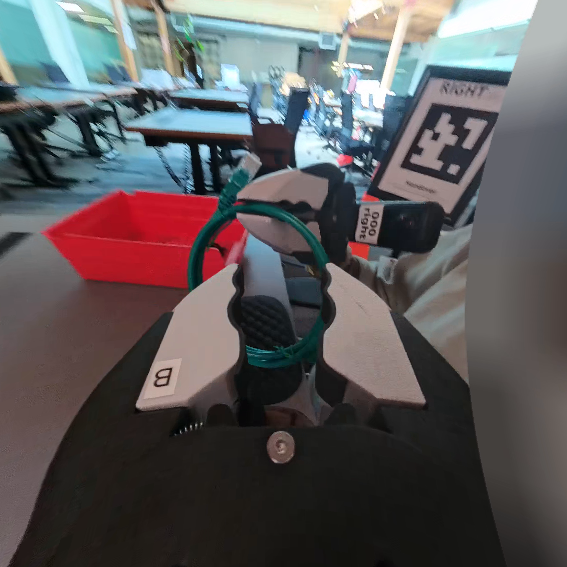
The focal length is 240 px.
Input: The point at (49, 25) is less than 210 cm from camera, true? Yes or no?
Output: No
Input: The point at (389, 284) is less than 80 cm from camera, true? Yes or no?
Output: Yes
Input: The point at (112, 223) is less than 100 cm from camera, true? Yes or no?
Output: Yes
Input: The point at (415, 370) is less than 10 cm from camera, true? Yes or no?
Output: Yes
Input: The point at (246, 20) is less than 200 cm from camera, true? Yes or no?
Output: No
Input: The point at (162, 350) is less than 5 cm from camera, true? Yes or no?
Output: No
